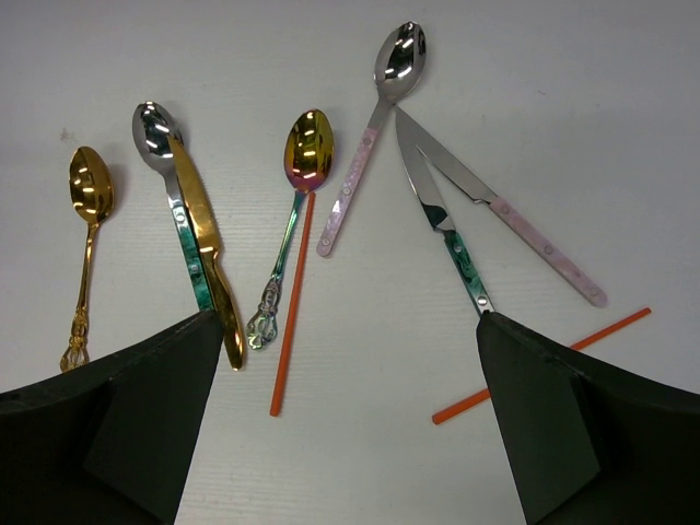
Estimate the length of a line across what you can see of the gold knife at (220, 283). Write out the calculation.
Real size ≈ 20.1 cm
Opposite edges: (181, 145), (243, 364)
Size in pixels = sqrt((243 - 181)^2 + (364 - 145)^2) = 228 px
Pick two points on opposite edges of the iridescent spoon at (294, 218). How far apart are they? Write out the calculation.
Real size ≈ 19.5 cm
Opposite edges: (267, 344), (318, 110)
Size in pixels = sqrt((318 - 267)^2 + (344 - 110)^2) = 239 px
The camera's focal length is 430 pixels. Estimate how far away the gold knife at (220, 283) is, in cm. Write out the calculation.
Distance = focal length * real size / size in pixels = 430 * 20.1 / 228 = 37.9 cm
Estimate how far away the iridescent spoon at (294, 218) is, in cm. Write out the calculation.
Distance = focal length * real size / size in pixels = 430 * 19.5 / 239 = 35.1 cm
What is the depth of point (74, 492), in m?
0.073
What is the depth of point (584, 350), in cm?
33.0
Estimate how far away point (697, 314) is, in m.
0.325
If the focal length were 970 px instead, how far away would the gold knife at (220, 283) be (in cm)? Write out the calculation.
Distance = focal length * real size / size in pixels = 970 * 20.1 / 228 = 85.5 cm
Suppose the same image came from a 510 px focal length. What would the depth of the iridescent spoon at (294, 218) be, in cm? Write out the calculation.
Distance = focal length * real size / size in pixels = 510 * 19.5 / 239 = 41.6 cm
